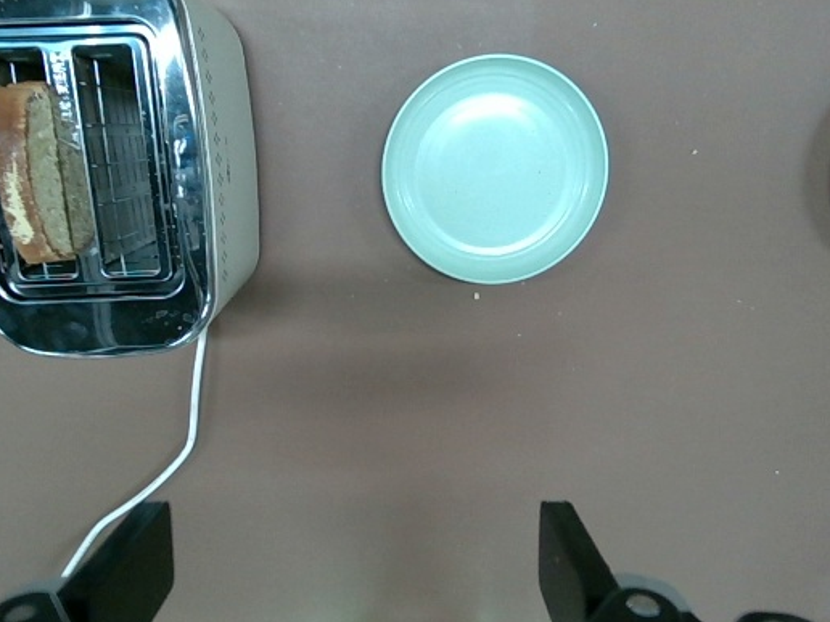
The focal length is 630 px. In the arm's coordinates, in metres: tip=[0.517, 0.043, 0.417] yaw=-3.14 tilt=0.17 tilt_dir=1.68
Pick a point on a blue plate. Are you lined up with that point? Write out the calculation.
Blue plate: at (494, 163)
Spot straight below the gripper: (377, 228)
Gap right in the picture ≈ 0.107 m
Gap up in the picture ≈ 0.058 m
Picture right, in the arm's axes = (cos(yaw), sin(yaw)) = (cos(-3.14), sin(-3.14)) = (-1.000, -0.002)
Picture up, in the arm's axes = (-sin(yaw), cos(yaw)) = (0.002, -1.000)
Move = gap right × picture right + gap up × picture up = 0.107 × (-1.000, -0.002) + 0.058 × (0.002, -1.000) = (-0.107, -0.058) m
Target = tip + move = (0.517, 0.043) + (-0.107, -0.058) = (0.410, -0.015) m
Distance to move = √((-0.107)² + (-0.058)²) = 0.122 m
Lined up (within 0.02 m)? 0.122 ≥ 0.02, so no
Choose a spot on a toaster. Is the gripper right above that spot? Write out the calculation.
Toaster: at (143, 63)
Spot straight below the gripper: (377, 228)
Gap right in the picture ≈ -0.131 m
Gap up in the picture ≈ 0.134 m
Picture right, in the arm's axes = (cos(yaw), sin(yaw)) = (cos(-3.14), sin(-3.14)) = (-1.000, -0.002)
Picture up, in the arm's axes = (-sin(yaw), cos(yaw)) = (0.002, -1.000)
Move = gap right × picture right + gap up × picture up = -0.131 × (-1.000, -0.002) + 0.134 × (0.002, -1.000) = (0.131, -0.134) m
Target = tip + move = (0.517, 0.043) + (0.131, -0.134) = (0.648, -0.091) m
Distance to move = √(0.131² + (-0.134)²) = 0.187 m
Lined up (within 0.02 m)? 0.187 ≥ 0.02, so no
